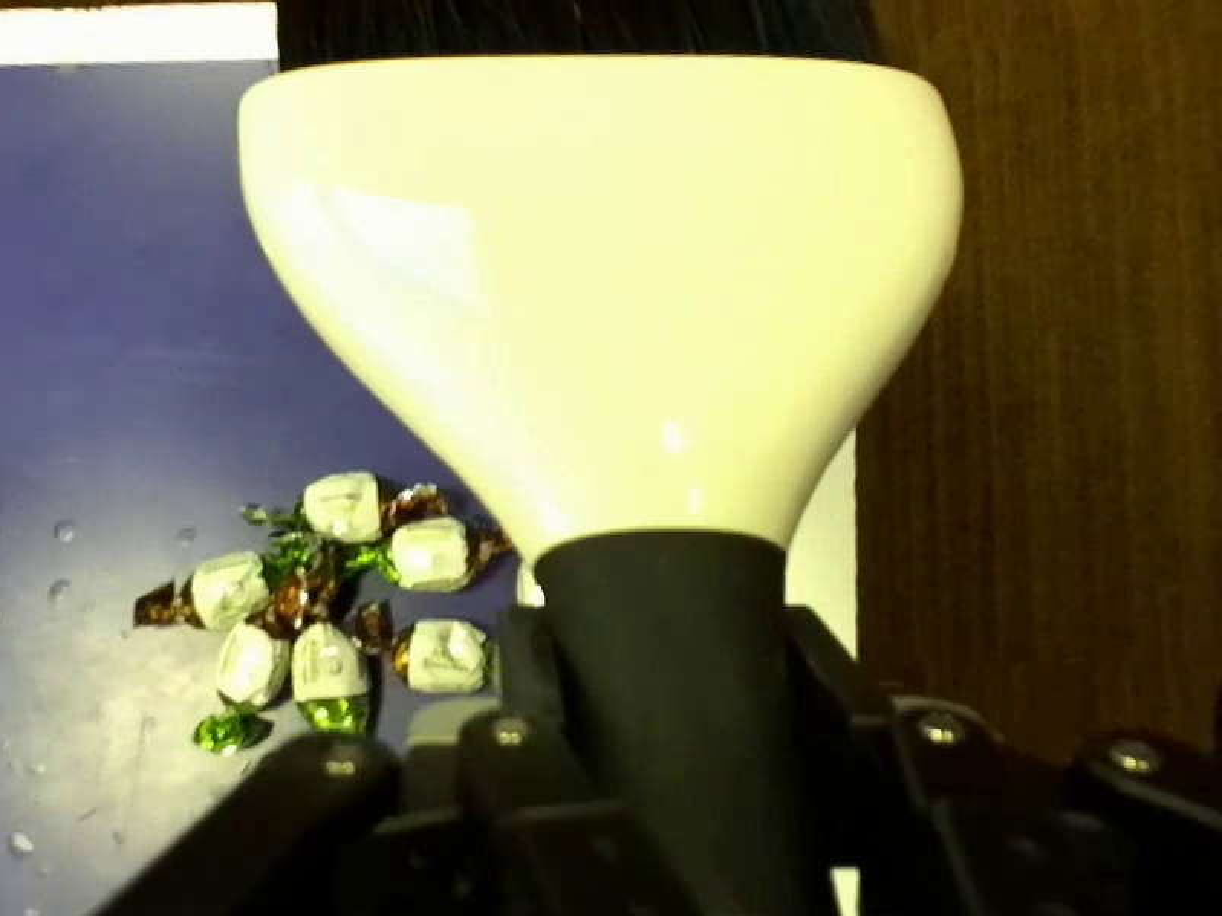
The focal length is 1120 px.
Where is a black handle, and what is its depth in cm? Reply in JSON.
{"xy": [666, 598], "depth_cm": 14.8}
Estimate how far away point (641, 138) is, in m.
0.15
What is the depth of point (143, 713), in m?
0.34
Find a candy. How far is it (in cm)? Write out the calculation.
Location: (326, 662)
Edges: (291, 678), (369, 678)
Size in the image = 369 - 291 = 78 px
True size ≈ 2.3 cm
Depth = focal length × true size / size in the image = 1120 × 2.3 / 78 = 33.0 cm
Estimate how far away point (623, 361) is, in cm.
15.3
